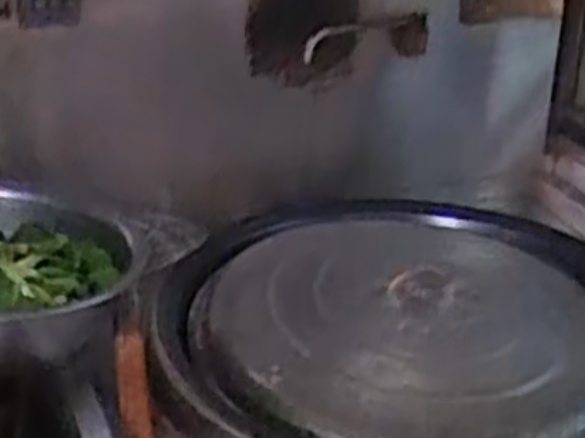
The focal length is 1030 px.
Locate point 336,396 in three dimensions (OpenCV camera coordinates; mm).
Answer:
(51, 204, 1167)

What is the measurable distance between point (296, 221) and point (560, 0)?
0.79 metres

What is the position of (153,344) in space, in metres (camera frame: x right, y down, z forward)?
(-0.165, 0.149, 1.203)

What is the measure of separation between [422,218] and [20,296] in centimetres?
65.7

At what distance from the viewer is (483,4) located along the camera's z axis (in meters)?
1.71

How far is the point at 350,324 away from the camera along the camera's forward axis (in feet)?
4.12

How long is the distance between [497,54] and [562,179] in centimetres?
25.4

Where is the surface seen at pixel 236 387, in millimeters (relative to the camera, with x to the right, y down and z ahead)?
(-63, 193, 1162)

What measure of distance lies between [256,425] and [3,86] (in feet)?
2.19

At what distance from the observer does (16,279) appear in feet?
3.80

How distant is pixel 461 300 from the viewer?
128.6cm

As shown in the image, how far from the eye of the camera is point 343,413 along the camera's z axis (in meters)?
1.14

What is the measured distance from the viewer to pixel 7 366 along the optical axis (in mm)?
1161

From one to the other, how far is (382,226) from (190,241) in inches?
11.13

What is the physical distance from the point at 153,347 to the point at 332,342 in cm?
21.5

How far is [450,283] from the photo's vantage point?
1.30m

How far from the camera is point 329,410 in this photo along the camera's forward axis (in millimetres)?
1141

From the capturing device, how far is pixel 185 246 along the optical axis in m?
1.40
